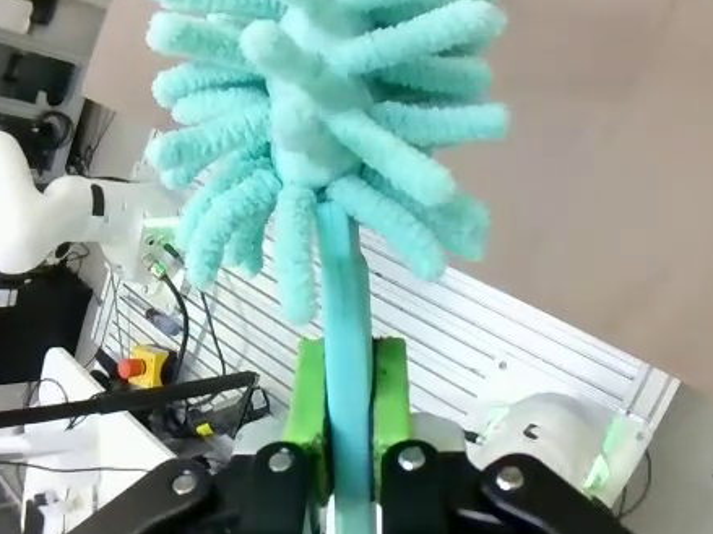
Depth of the surface at 408,456 from the viewer in cm? Leave out the unit. Answer: 10.4
Depth of the surface at 650,273 from the viewer in cm? Leave out the unit. Answer: 55.4
Depth of the surface at 567,57 from the viewer in cm? Leave out the unit. Answer: 59.4
Depth of the surface at 598,486 from the viewer in cm? Leave out the unit. Answer: 66.8
Depth of the surface at 0,146 from the viewer in cm? Leave out the unit. Answer: 78.3
Depth of the surface at 4,155 from the viewer in cm? Leave out the unit. Answer: 78.4
Depth of the surface at 60,380 from the viewer in cm? Leave out the unit. Answer: 110.9
